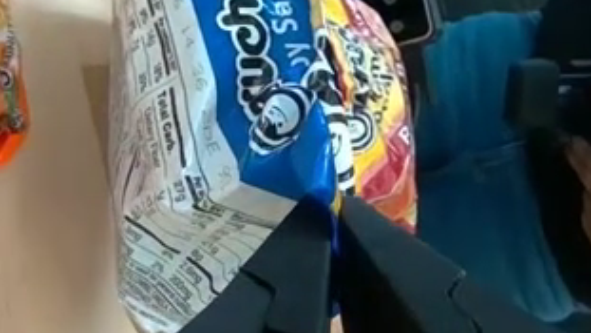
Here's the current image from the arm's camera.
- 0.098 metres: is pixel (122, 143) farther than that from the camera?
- yes
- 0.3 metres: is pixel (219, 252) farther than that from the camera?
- no
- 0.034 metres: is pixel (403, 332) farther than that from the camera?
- yes
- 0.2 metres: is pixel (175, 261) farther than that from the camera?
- no
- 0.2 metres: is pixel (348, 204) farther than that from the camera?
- no
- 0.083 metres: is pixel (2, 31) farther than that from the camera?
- yes
